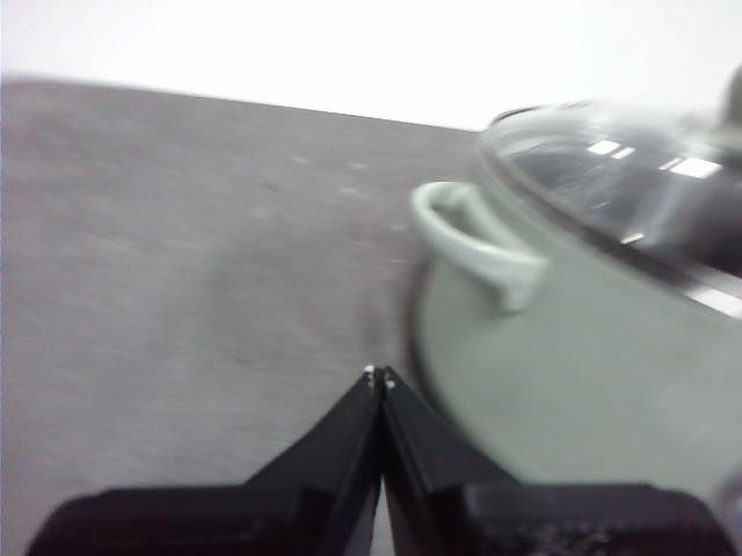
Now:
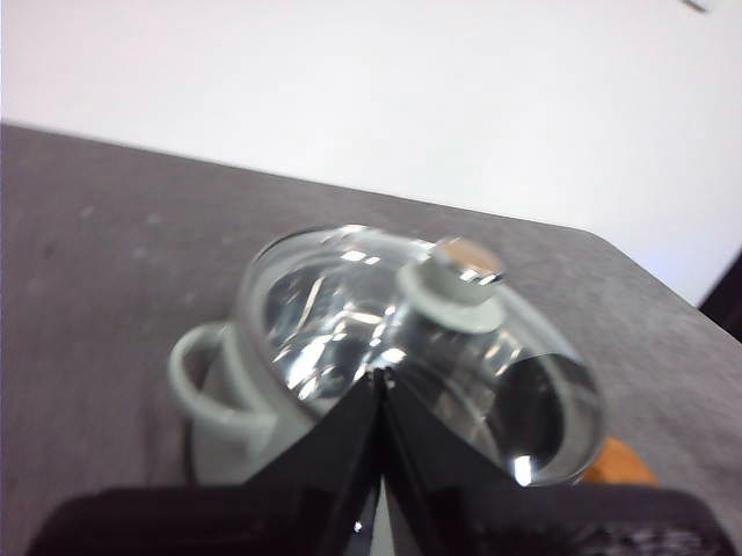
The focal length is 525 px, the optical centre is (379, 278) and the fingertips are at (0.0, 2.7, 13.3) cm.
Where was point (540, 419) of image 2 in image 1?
out of view
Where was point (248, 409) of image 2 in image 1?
[510, 250]
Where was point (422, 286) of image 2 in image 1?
[726, 121]
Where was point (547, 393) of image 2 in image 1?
out of view
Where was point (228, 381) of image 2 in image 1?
[480, 229]
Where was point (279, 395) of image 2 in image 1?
[555, 229]
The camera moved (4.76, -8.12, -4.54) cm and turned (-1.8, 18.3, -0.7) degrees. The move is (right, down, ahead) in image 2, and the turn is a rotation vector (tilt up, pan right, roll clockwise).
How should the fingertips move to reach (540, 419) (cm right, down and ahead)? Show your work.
Match in image 1: out of view, so can't triangulate
Depth ≈ 36.2 cm
Right of the camera = (x − centre x) × depth ÷ focal length = (540 − 379) × 36.2 ÷ 525 = 11.1 cm
Down from the camera = (y − centre y) × depth ÷ focal length = (419 − 278) × 36.2 ÷ 525 = 9.7 cm
From the fingertips = (right, down, depth) − fingertips = (11.1, 9.7, 36.2) − (0.0, 2.7, 13.3) = (11.1, 7.0, 22.9) cm
Between the fingers? no
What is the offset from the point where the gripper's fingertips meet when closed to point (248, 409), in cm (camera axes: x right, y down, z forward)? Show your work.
Match in image 1: (510, 250)
Lens distortion: small
Corrected for the turn = (510, 250) rotated by (1.8, -18.3, 0.7) degrees = (340, 235)
Shift in y = 235 − 409 = -174 px
Pixels from centre = 235 − 278 = -43 px
Depth = (focal length × move down − pixels from centre × move ahead) ÷ shift = (525 × (-8.12) − (-43) × (-4.54)) ÷ (-174) = (-4263 − 195.22) ÷ (-174) = -4458.22 ÷ (-174) = 25.6 cm
Right of the camera = (x − centre x) × depth ÷ focal length = (248 − 379) × 25.6 ÷ 525 = -6.4 cm
Down from the camera = (y − centre y) × depth ÷ focal length = (409 − 278) × 25.6 ÷ 525 = 6.4 cm
From the fingertips = (right, down, depth) − fingertips = (-6.4, 6.4, 25.6) − (0.0, 2.7, 13.3) = (-6.4, 3.7, 12.3) cm
Between the fingers? no
